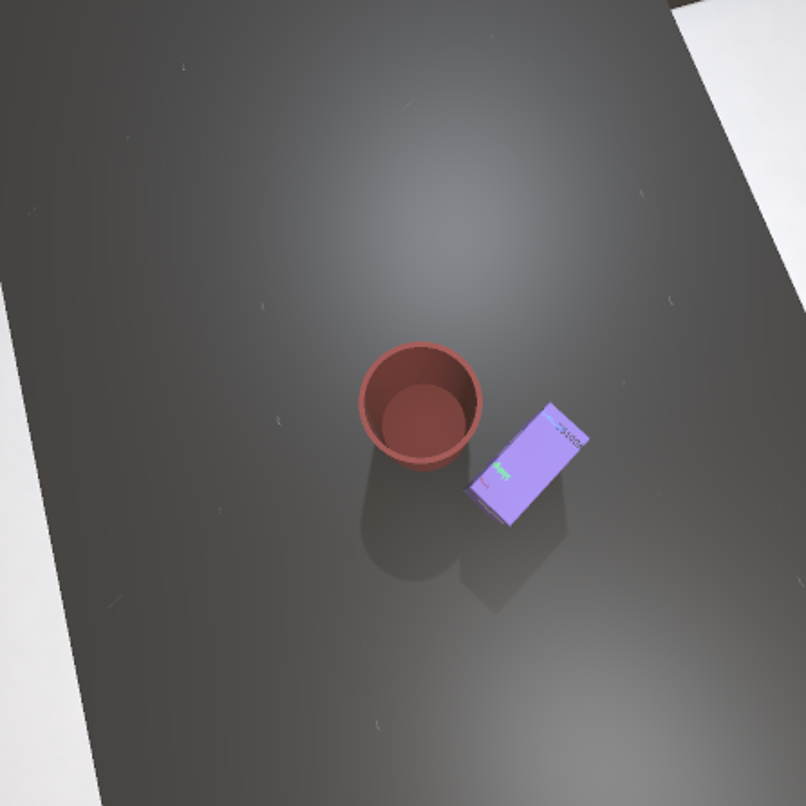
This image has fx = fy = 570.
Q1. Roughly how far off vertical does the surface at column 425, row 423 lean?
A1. ~90°.

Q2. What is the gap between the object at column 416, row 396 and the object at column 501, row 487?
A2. ~2.3 cm.

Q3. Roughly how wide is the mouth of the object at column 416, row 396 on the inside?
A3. ~7.9 cm.

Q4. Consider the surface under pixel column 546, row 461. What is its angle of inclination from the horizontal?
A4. ~0°.

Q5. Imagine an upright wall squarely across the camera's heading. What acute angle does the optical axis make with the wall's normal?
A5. ~80°.

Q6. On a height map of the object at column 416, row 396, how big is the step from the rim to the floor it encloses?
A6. ~12.3 cm.

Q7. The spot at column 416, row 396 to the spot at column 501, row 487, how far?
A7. ~14.7 cm.

